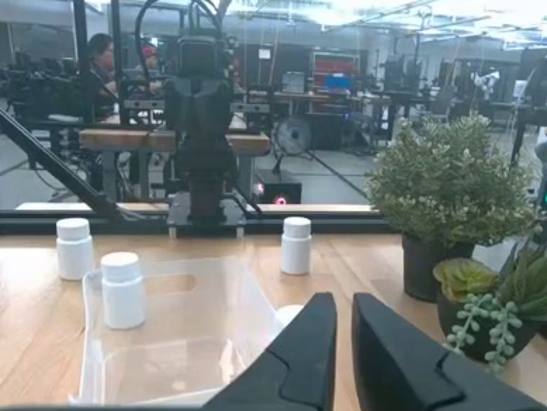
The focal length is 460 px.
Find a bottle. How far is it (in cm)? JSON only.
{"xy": [73, 231], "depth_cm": 54.6}
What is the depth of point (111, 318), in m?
0.454
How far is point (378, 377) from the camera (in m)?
0.085
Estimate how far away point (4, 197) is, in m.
0.737
